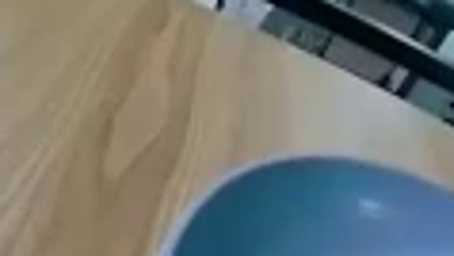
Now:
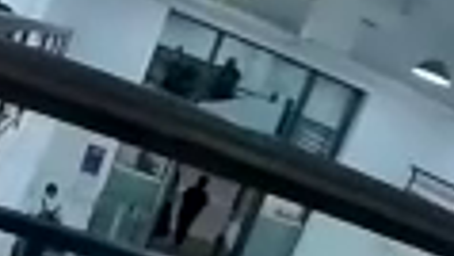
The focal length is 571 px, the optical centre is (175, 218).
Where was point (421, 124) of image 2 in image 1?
out of view
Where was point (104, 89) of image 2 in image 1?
out of view
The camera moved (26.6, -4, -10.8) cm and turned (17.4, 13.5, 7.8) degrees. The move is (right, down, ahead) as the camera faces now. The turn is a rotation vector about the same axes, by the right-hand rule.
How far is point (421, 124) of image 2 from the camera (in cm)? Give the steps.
Same point in image 1: out of view, so can't triangulate
Depth ≈ 713.1 cm
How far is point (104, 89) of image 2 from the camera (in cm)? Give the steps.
Same point in image 1: out of view, so can't triangulate
Depth ≈ 73.3 cm
